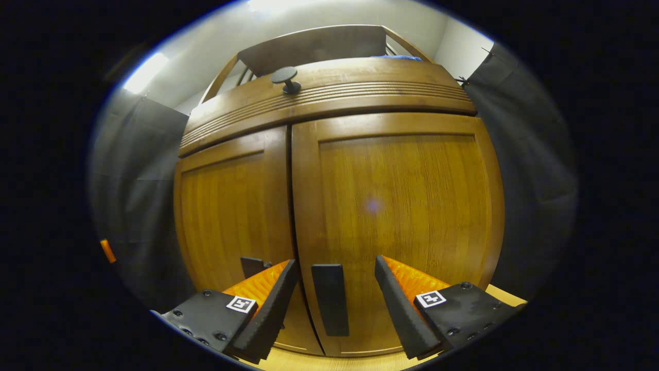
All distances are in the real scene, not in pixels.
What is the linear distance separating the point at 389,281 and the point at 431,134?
182mm

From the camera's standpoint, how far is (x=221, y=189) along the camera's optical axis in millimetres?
203

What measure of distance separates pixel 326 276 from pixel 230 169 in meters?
0.201

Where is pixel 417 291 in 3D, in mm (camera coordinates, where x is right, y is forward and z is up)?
(55, 74, -73)

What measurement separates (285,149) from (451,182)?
205mm

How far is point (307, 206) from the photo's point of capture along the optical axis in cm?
18.0

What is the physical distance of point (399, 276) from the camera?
99 mm

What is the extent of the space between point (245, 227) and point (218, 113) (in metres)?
0.248

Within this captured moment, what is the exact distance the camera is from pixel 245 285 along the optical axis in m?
0.088

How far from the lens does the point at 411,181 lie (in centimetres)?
16.3

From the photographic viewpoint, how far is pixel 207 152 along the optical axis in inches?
8.44

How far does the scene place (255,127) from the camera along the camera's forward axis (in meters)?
0.205

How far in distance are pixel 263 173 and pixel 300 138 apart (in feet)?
0.222

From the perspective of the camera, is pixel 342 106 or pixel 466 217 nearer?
pixel 466 217

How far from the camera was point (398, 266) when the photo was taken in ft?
0.378

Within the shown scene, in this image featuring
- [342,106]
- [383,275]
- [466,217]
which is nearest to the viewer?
[383,275]

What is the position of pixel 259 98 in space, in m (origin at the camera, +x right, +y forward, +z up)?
(-0.119, 0.216, 0.173)

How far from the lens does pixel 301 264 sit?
0.175m

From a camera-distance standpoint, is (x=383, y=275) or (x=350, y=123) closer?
(x=383, y=275)

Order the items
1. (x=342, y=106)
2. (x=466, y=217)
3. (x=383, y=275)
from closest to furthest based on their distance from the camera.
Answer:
(x=383, y=275), (x=466, y=217), (x=342, y=106)

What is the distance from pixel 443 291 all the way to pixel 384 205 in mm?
115

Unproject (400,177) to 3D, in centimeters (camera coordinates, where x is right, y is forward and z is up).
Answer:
(7.5, 16.5, 1.5)

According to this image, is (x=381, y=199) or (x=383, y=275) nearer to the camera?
(x=383, y=275)
